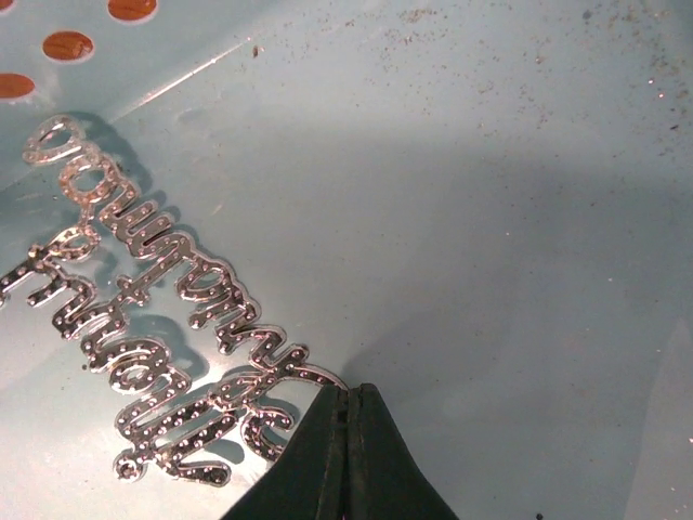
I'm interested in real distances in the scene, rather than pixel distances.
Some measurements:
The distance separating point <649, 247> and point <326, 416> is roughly 73 mm.
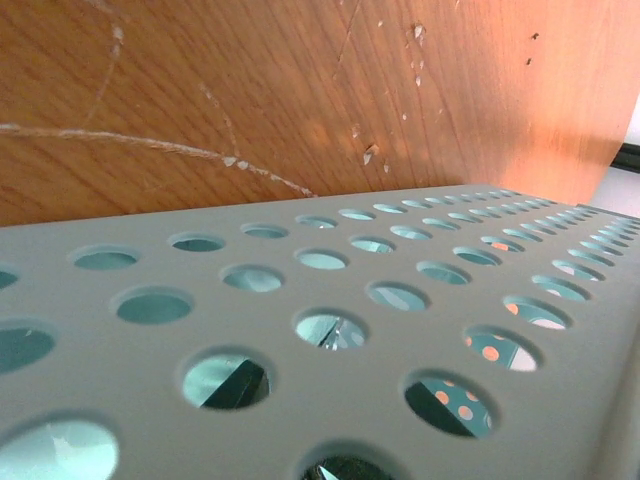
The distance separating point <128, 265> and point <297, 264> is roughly 29 mm.
